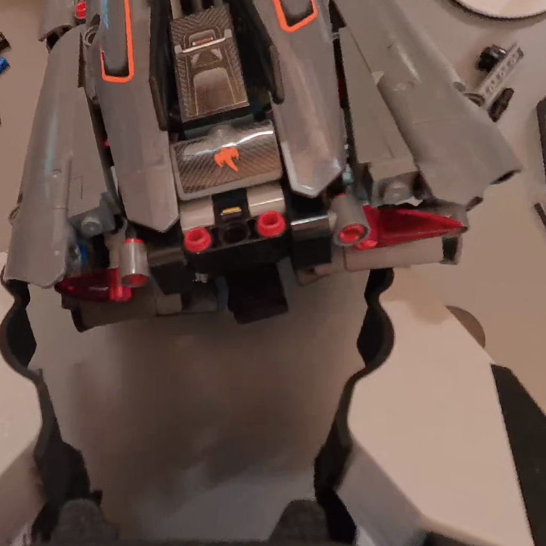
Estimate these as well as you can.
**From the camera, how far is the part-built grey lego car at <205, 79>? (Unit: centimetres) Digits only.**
10.2

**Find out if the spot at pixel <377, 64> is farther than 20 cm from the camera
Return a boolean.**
false

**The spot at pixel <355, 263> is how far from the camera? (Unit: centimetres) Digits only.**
10.7

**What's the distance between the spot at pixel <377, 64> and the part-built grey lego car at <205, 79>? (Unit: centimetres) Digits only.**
4.0

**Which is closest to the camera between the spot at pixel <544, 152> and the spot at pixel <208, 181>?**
spot at pixel <208, 181>

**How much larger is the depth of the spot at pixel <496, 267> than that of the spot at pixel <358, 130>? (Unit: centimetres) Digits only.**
9.4

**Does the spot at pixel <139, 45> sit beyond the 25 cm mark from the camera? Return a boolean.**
false

